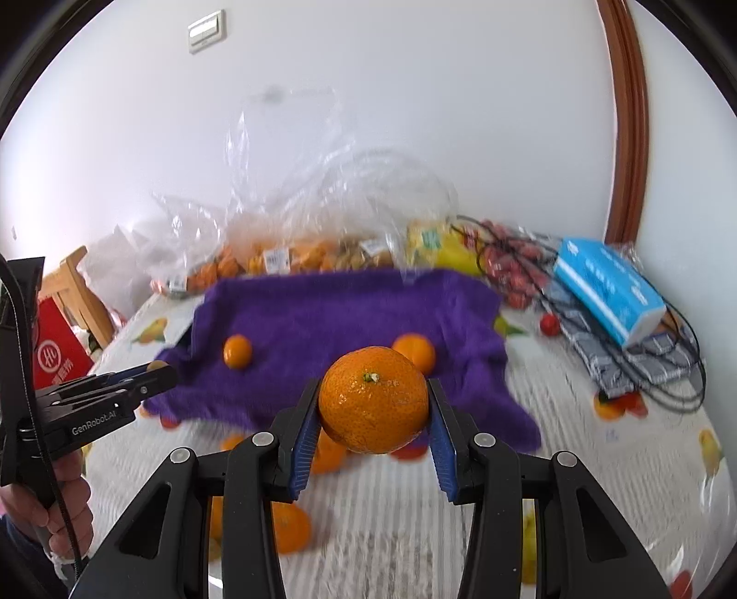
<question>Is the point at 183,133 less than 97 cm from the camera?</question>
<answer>Yes.</answer>
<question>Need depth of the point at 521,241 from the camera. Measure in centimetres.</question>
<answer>38.1 cm from the camera.</answer>
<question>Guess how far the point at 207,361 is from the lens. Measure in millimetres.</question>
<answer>It's roughly 292 mm from the lens.</answer>
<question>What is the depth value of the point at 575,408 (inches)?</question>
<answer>It's 8.1 in away.</answer>
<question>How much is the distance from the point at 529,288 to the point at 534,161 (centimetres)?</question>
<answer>Around 27.6 cm, point to point.</answer>
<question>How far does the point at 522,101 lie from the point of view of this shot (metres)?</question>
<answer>Its depth is about 0.337 m.</answer>
